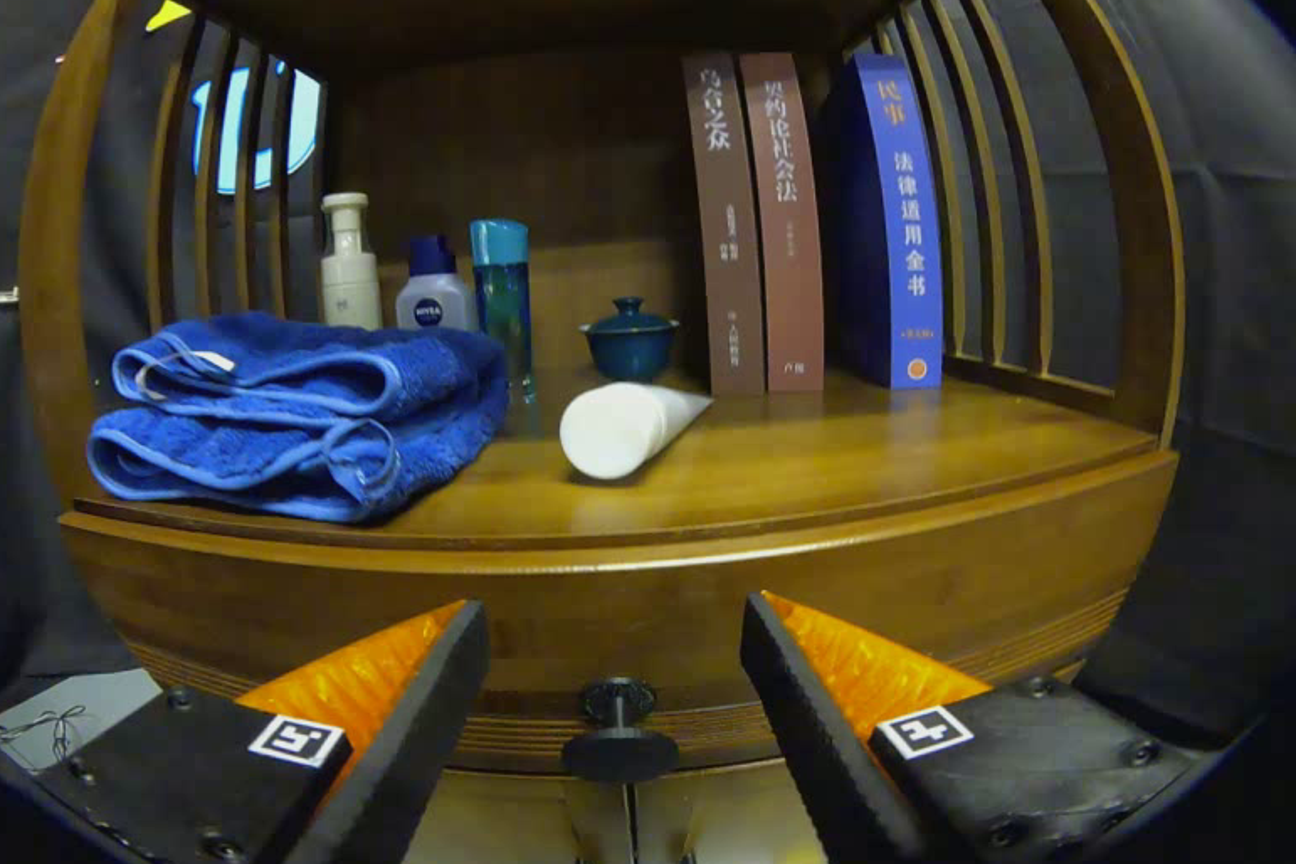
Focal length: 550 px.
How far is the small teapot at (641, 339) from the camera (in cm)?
39.6
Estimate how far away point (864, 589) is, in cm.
15.0
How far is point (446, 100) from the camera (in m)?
0.45
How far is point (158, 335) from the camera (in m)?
0.21
